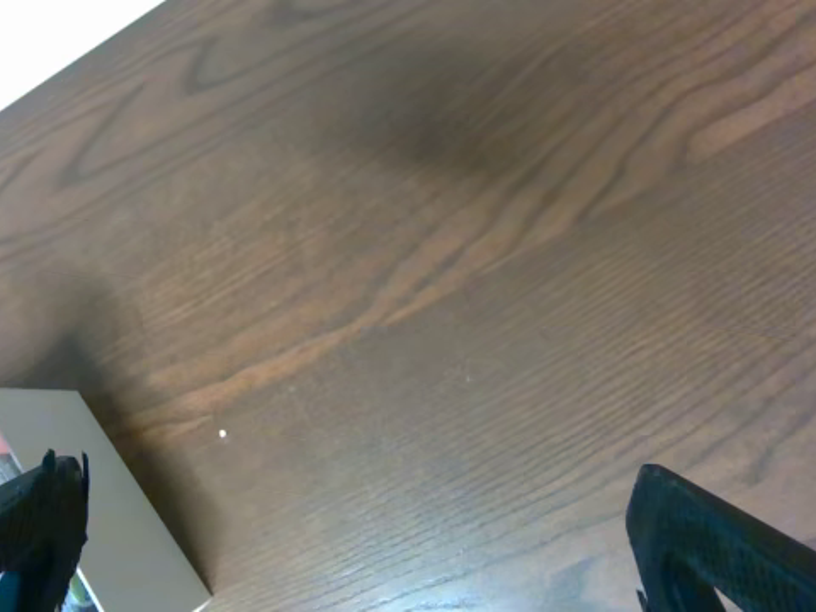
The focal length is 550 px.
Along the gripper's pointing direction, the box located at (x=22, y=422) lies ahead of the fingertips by 21.9 centimetres.
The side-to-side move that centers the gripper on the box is 21.8 centimetres to the left.
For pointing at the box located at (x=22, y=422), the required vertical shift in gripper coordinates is down.
